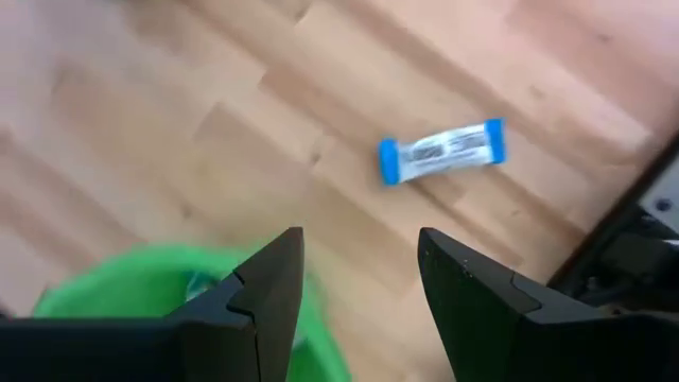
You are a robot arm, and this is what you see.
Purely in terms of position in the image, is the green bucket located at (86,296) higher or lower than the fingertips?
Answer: Lower
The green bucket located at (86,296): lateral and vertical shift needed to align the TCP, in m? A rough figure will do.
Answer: Left 0.13 meters; down 0.05 meters
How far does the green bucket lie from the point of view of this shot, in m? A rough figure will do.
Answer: 0.16 meters
